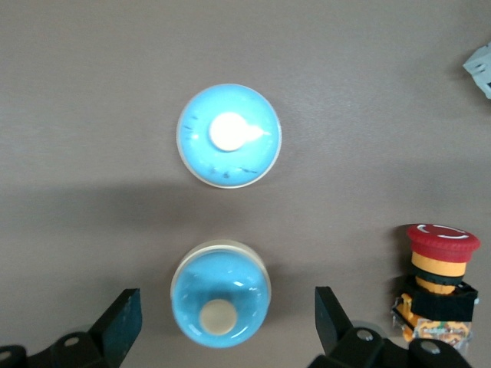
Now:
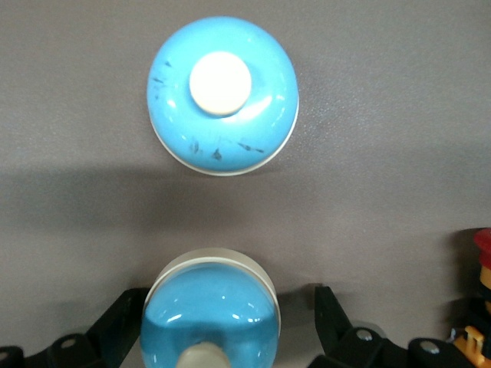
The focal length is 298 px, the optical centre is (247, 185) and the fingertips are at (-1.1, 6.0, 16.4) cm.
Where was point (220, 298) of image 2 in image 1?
[228, 272]
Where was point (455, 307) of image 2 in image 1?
[397, 282]
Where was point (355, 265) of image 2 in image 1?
[324, 252]
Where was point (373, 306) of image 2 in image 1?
[338, 281]
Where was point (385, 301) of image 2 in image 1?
[347, 278]
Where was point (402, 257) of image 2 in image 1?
[358, 245]
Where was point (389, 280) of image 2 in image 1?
[349, 262]
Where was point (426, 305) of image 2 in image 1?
[376, 281]
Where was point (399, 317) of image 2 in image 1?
[357, 289]
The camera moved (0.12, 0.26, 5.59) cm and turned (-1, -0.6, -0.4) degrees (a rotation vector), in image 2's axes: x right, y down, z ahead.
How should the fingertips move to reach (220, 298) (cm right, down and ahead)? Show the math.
In image 1: (228, 272)
Lens distortion: small
Without the rotation = (228, 272) rotated by (1, 0.6, 0.4) degrees = (231, 266)
Disparity in y = 266 - 298 = -32 px
Pixels from centre = 266 - 185 = 81 px
Depth = (focal length * move down - pixels from centre * move ahead) / disparity = (298 * 0.26 - 81 * 5.59) / (-32) = (77.48 - 452.79) / (-32) = -375.31 / (-32) = 11.7 cm
Right of the camera = (x - centre x) * depth / focal length = (220 - 247) * 11.7 / 298 = -1.1 cm
Down from the camera = (y - centre y) * depth / focal length = (298 - 185) * 11.7 / 298 = 4.4 cm
From the fingertips = (right, down, depth) - fingertips = (-1.1, 4.4, 11.7) - (-1.1, 6.0, 16.4) = (0.0, -1.6, -4.7) cm
Between the fingers? no
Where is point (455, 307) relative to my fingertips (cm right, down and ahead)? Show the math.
In image 1: (397, 282)
Lens distortion: small
Without the rotation = (397, 282) rotated by (1, 0.6, 0.4) degrees = (399, 278)
Disparity in x = 399 - 455 = -56 px
Pixels from centre = 399 - 247 = 152 px
Depth = (focal length * move right - pixels from centre * move ahead) / disparity = (298 * 0.12 - 152 * 5.59) / (-56) = (35.76 - 849.68) / (-56) = -813.92 / (-56) = 14.5 cm
Right of the camera ~ 10.3 cm
Down from the camera ~ 6.0 cm
From the fingertips = (right, down, depth) - fingertips = (10.3, 6.0, 14.5) - (-1.1, 6.0, 16.4) = (11.4, 0.0, -1.9) cm
Between the fingers? no
